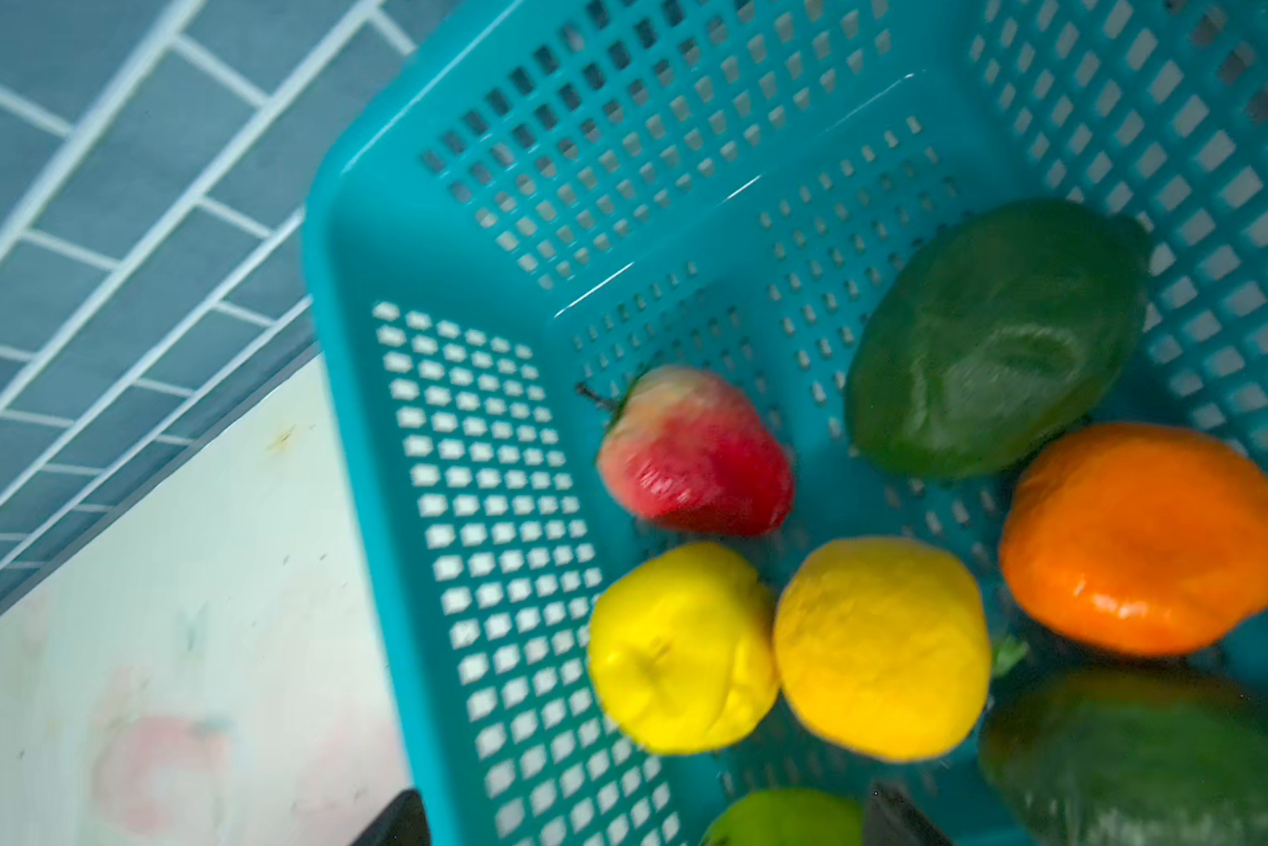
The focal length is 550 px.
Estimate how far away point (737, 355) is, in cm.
23.6
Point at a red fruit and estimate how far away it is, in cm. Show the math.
Pixel: (690, 461)
Edge pixels: (613, 421), (793, 490)
Size in the image = √((793 - 613)² + (490 - 421)²) = 193 px
True size ≈ 7.2 cm
Distance from the camera = focal length × true size / size in the image = 550 × 7.2 / 193 = 20.5 cm
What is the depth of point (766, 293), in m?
0.233
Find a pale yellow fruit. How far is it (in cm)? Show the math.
Pixel: (684, 679)
Edge pixels: (588, 654), (770, 643)
Size in the image = √((770 - 588)² + (654 - 643)²) = 182 px
True size ≈ 5.9 cm
Distance from the camera = focal length × true size / size in the image = 550 × 5.9 / 182 = 17.8 cm
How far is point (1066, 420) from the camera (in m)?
0.153
